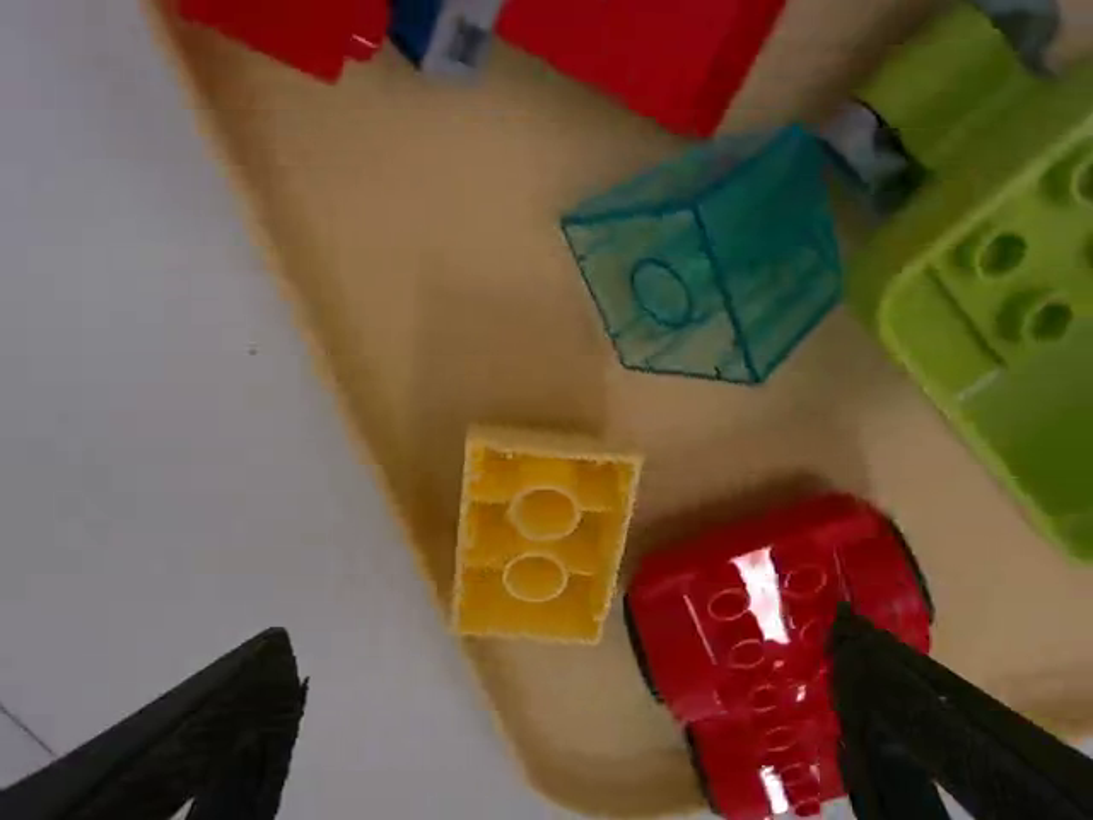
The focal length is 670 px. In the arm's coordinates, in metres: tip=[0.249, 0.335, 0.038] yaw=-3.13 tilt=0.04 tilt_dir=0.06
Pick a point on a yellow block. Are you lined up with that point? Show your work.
Yellow block: pixel (549, 499)
Going straight down, the gripper lands at: (572, 504)
Gap right in the picture ≈ -0.005 m
Gap up in the picture ≈ -0.001 m
Picture right, in the arm's axes = (cos(yaw), sin(yaw)) = (cos(-3.13), sin(-3.13)) = (-1.000, -0.012)
Picture up, in the arm's axes = (-sin(yaw), cos(yaw)) = (0.012, -1.000)
Move = gap right · picture right + gap up · picture up = -0.005 · (-1.000, -0.012) + (-0.001) · (0.012, -1.000) = (0.005, 0.001) m
New position = tip + move = (0.249, 0.335) + (0.005, 0.001) = (0.254, 0.336) m
Distance to move = √(0.005² + 0.001²) = 0.005 m
Lined up (within 0.02 m)? 0.005 < 0.02, so yes
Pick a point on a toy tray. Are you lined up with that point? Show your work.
Toy tray: pixel (403, 195)
Going straight down, the gripper lands at: (572, 504)
Gap right in the picture ≈ -0.032 m
Gap up in the picture ≈ 0.055 m
Picture right, in the arm's axes = (cos(yaw), sin(yaw)) = (cos(-3.13), sin(-3.13)) = (-1.000, -0.012)
Picture up, in the arm's axes = (-sin(yaw), cos(yaw)) = (0.012, -1.000)
Move = gap right · picture right + gap up · picture up = -0.032 · (-1.000, -0.012) + 0.055 · (0.012, -1.000) = (0.033, -0.055) m
New position = tip + move = (0.249, 0.335) + (0.033, -0.055) = (0.282, 0.280) m
Distance to move = √(0.033² + (-0.055)²) = 0.064 m
Lined up (within 0.02 m)? 0.064 ≥ 0.02, so no
